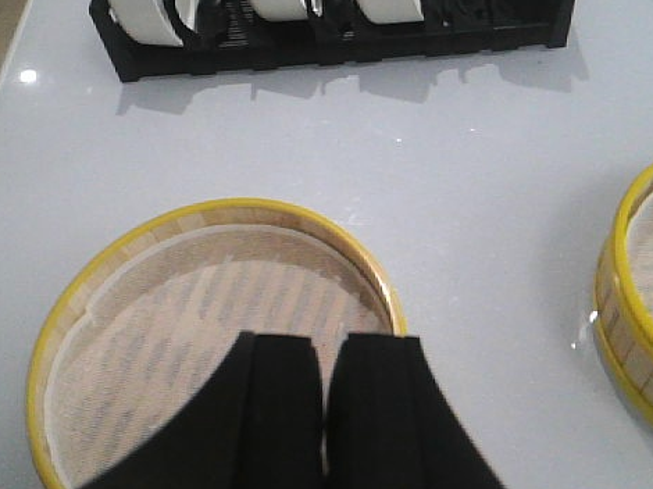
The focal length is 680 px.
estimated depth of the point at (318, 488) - 7.9 cm
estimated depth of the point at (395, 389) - 9.8 cm
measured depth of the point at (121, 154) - 57.5 cm
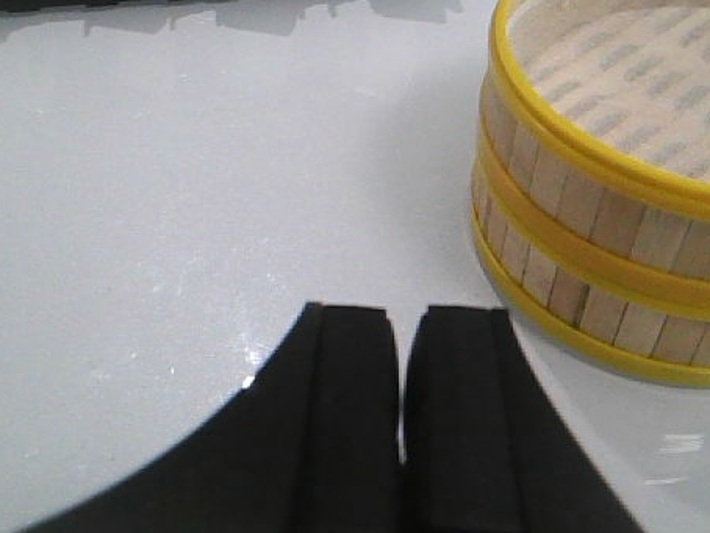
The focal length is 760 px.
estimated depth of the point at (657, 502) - 34.2 cm
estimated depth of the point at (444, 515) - 7.5 cm
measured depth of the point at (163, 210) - 45.7 cm
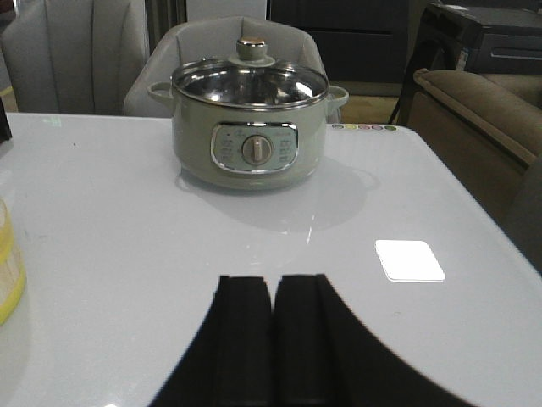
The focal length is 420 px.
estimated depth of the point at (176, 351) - 38.9 cm
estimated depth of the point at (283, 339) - 9.4 cm
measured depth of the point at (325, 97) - 61.6 cm
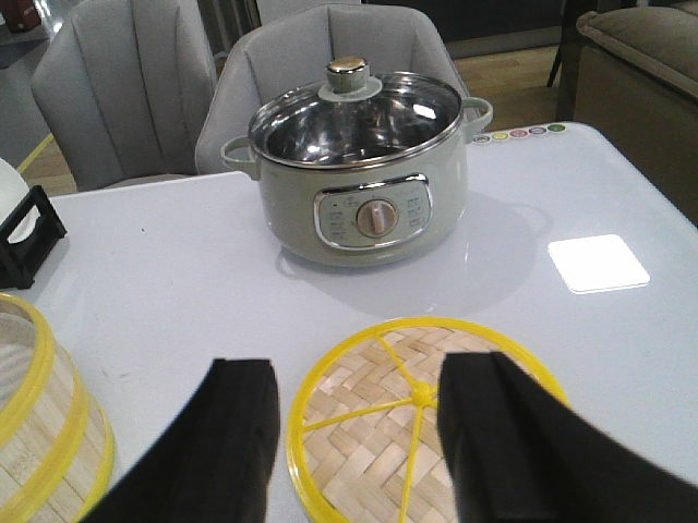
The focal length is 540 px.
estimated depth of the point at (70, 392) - 40.7 cm
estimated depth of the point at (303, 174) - 52.6 cm
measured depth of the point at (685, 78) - 115.8 cm
